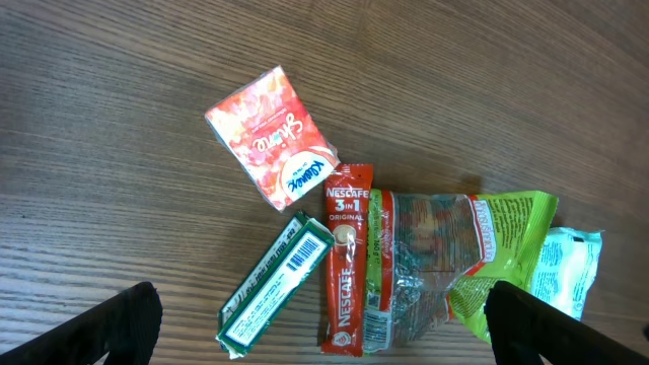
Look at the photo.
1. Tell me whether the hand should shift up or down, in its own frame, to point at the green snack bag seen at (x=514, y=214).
down
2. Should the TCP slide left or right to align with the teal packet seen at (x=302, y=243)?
left
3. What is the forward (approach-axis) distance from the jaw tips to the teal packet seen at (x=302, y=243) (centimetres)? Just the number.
10.0
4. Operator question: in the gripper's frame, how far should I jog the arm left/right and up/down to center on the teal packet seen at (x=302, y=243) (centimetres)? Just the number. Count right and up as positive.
[-1.4, -5.4]
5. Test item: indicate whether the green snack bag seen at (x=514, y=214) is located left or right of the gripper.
right
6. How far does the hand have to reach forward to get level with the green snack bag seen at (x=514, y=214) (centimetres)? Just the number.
15.2
